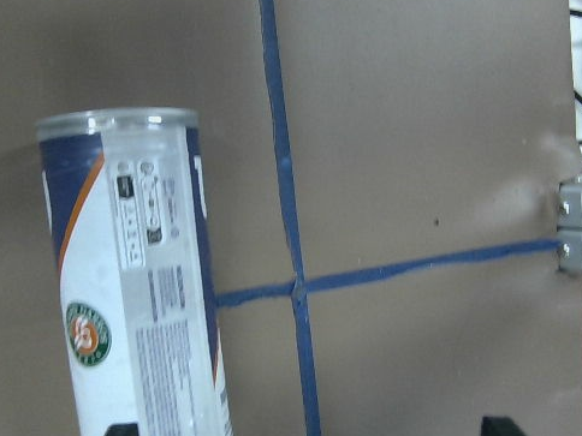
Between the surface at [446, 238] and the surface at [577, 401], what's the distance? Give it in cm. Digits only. 18.4
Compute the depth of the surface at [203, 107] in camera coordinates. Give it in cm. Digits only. 31.6
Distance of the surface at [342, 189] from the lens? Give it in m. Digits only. 0.352
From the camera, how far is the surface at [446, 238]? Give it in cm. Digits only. 38.5
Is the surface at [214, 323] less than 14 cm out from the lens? No.
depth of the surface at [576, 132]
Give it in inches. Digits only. 16.6
